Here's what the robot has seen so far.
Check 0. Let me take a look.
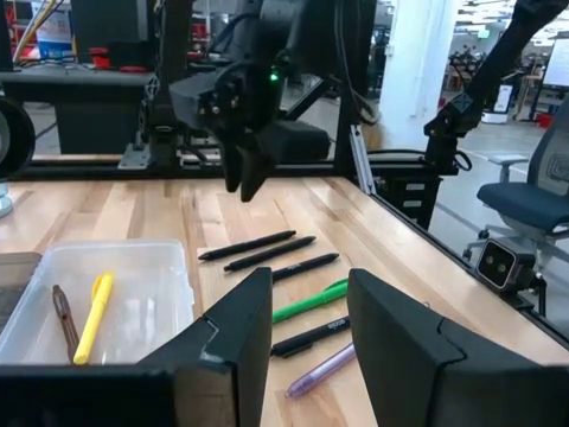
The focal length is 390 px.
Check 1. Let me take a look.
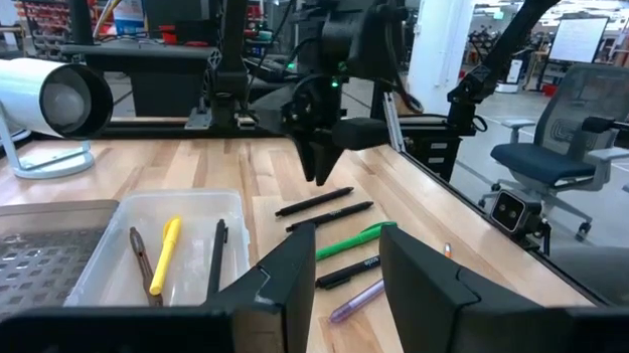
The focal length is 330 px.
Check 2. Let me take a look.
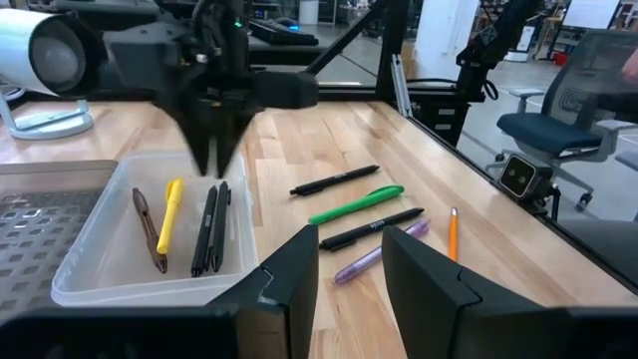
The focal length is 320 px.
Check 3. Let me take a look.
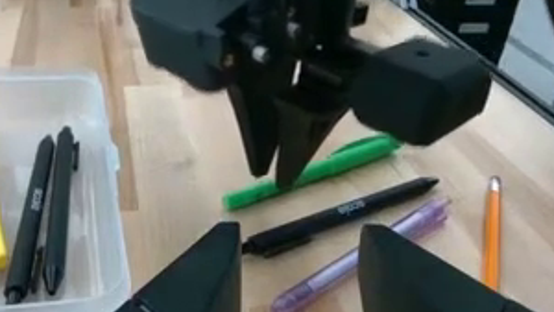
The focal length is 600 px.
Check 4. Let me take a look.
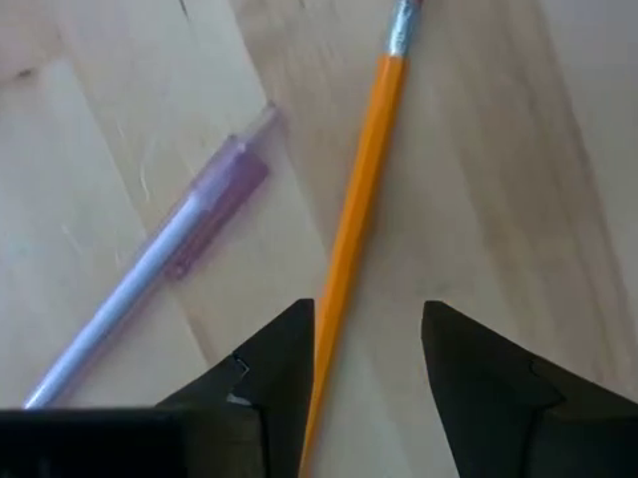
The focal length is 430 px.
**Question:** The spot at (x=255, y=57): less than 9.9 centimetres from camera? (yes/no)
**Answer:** No

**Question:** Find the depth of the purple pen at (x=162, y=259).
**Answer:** 14.1 centimetres

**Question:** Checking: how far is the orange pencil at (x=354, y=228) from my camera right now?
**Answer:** 14.0 centimetres

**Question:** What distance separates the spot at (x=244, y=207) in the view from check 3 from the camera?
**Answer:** 36.3 centimetres

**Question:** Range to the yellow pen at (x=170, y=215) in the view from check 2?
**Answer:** 31.9 centimetres

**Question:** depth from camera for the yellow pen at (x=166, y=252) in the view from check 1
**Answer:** 33.0 centimetres

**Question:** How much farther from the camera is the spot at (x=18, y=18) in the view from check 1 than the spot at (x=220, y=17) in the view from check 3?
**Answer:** 340.3 centimetres

